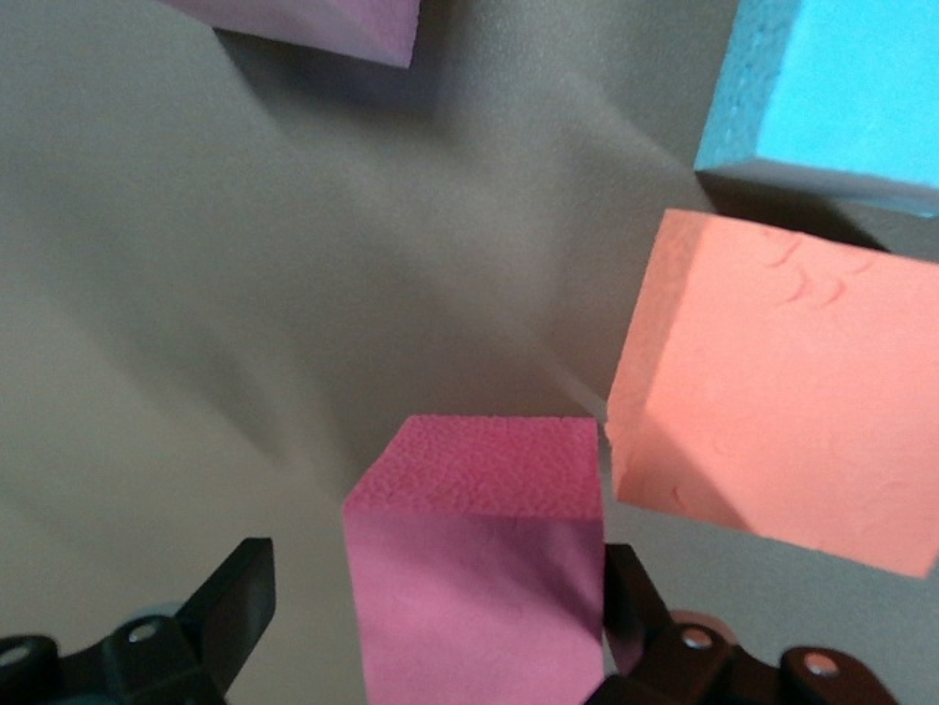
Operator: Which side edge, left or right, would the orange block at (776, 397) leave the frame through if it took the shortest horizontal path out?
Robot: right
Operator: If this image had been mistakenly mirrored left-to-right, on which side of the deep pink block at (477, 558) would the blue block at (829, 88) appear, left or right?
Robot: left
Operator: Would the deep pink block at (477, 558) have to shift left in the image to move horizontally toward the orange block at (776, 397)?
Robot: no
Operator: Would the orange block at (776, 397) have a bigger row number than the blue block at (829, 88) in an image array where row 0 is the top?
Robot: yes
